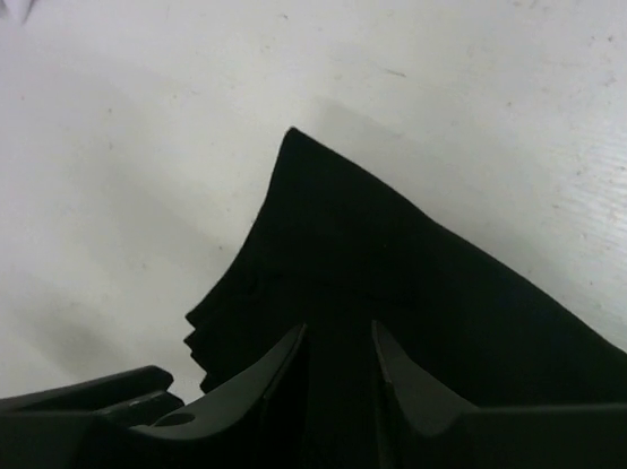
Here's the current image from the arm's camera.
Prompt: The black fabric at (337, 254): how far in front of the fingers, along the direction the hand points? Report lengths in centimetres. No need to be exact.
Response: 7 centimetres.

